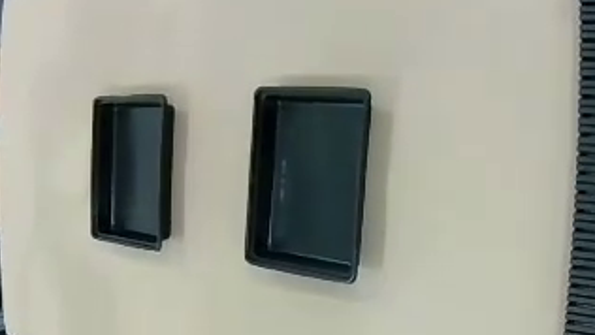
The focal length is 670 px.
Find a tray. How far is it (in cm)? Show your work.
Pixel: (307, 128)
Edge pixels: (300, 274), (314, 87)
Apparent size = √((314 - 300)² + (274 - 87)²) = 188 px
Actual size ≈ 19.2 cm
Depth = focal length · actual size / apparent size = 670 · 19.2 / 188 = 68.4 cm
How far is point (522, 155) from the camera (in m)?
0.58
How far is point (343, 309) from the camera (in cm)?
70.2
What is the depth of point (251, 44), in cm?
72.1
